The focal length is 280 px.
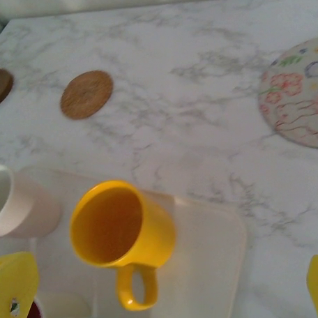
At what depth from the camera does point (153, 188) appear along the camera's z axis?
1.207 feet

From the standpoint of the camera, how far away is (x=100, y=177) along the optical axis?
40.8cm

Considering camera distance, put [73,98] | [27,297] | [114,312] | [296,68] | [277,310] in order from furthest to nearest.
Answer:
[73,98], [296,68], [114,312], [277,310], [27,297]

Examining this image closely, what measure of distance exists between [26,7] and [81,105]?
1.340ft

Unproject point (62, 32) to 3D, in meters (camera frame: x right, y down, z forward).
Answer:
(-0.218, -0.288, 0.633)

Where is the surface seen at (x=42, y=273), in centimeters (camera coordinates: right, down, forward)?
(-15.6, 15.4, 37.1)

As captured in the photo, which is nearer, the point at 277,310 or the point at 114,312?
the point at 277,310

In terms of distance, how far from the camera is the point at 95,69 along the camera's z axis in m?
0.526

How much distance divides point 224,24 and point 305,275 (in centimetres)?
39.5

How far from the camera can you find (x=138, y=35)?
0.527m

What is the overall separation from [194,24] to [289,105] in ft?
0.794

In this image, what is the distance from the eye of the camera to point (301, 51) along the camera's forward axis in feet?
1.233

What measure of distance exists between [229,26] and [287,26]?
0.304 feet

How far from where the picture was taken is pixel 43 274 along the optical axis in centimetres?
37.0

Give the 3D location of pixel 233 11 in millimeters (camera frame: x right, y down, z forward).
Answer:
(127, -254, 464)

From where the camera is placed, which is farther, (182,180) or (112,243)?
(182,180)

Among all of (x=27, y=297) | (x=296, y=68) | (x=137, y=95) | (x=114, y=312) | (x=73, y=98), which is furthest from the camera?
(x=73, y=98)

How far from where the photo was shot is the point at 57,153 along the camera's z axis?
0.465 m

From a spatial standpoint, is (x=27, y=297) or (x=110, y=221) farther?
(x=110, y=221)

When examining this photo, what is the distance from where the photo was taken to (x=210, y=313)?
27.6cm

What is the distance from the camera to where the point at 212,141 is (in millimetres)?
366

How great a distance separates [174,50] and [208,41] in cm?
5.9

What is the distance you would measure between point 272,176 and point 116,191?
181 millimetres
